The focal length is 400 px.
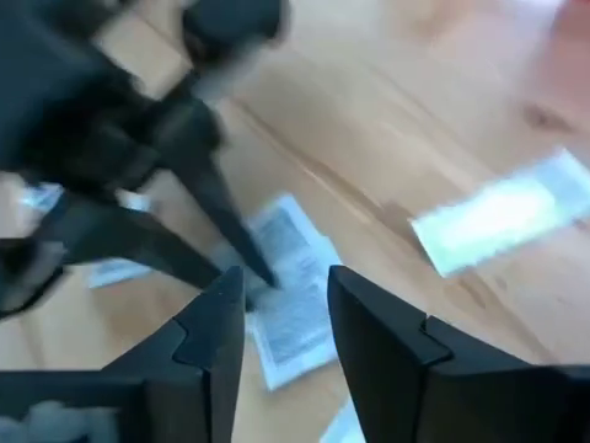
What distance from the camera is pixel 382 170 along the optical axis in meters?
0.18

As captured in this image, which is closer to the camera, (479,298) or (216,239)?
(479,298)

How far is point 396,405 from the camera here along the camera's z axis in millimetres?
74

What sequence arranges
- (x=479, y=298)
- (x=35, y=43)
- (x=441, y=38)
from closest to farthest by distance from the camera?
1. (x=35, y=43)
2. (x=479, y=298)
3. (x=441, y=38)

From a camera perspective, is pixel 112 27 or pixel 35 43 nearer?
pixel 35 43

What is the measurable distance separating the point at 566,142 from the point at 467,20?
82 mm

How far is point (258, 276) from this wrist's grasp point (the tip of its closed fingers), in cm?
6.6

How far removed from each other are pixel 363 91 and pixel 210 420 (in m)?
0.18

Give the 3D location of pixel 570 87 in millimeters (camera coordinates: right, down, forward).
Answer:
(107, -52, 167)

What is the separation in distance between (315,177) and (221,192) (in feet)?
0.17

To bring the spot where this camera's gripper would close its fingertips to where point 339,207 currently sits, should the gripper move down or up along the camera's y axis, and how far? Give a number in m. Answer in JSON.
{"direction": "up", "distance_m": 0.025}

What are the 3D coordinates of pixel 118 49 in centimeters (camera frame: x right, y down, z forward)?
(-15.8, -15.4, 34.5)

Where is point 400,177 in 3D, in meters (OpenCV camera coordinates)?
(0.045, -0.019, 0.179)

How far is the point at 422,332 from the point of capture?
7.4 cm

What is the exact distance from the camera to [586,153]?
15.4 centimetres

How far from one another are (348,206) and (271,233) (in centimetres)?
3.9

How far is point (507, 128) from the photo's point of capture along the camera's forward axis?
170 mm

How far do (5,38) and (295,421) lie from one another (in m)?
0.15

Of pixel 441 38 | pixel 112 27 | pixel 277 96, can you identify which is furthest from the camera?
pixel 112 27

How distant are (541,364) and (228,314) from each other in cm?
10.9

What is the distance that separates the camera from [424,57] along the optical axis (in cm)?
20.2

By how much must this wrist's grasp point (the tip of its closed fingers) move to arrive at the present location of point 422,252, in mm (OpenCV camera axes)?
(49, -6, 52)

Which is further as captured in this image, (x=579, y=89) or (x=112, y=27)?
(x=112, y=27)

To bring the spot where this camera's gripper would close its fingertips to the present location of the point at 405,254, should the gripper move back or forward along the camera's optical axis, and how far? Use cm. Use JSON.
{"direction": "forward", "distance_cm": 5.4}

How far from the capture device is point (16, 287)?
0.15 meters

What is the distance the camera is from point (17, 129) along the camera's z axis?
0.10 metres

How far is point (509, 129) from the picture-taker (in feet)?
0.56
